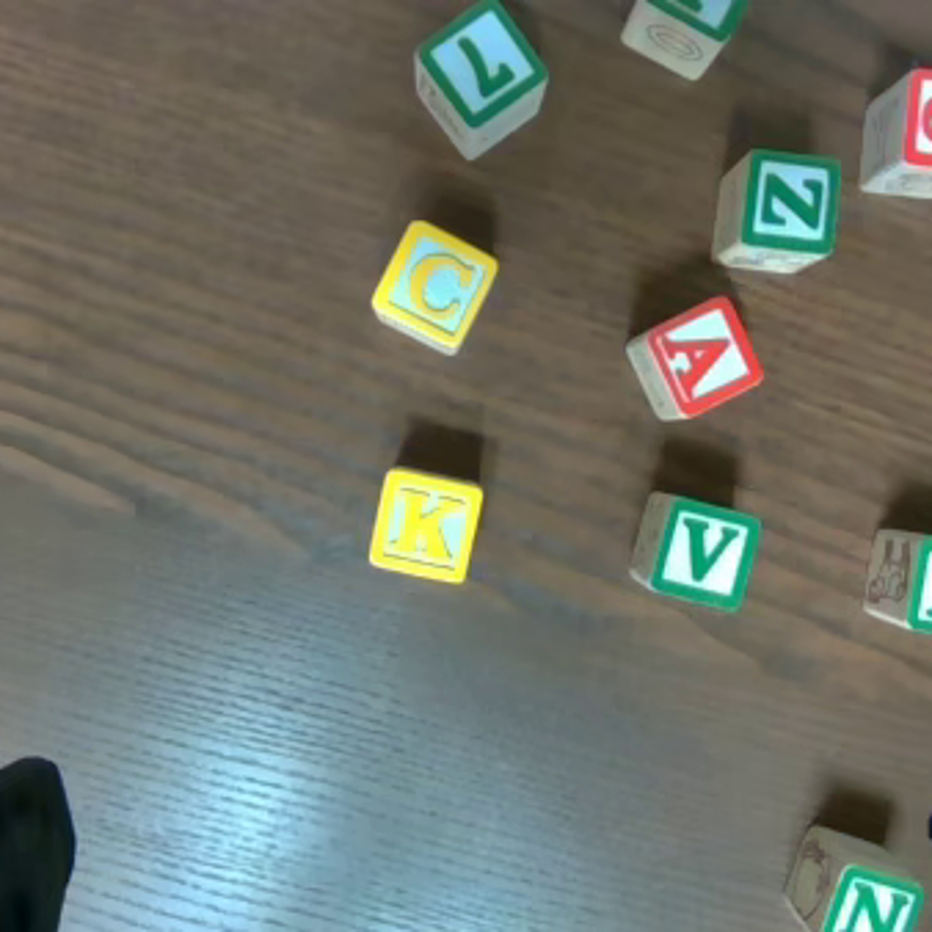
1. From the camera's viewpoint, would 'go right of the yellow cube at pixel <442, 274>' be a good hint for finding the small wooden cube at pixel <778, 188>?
Yes.
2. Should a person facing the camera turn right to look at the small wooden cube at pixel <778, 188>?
No.
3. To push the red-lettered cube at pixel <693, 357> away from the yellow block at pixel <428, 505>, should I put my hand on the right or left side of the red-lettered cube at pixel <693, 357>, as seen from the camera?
Left.
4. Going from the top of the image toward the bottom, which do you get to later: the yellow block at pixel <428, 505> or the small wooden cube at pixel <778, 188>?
The yellow block.
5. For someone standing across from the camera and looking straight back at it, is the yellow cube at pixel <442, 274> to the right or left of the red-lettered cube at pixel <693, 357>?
Right.
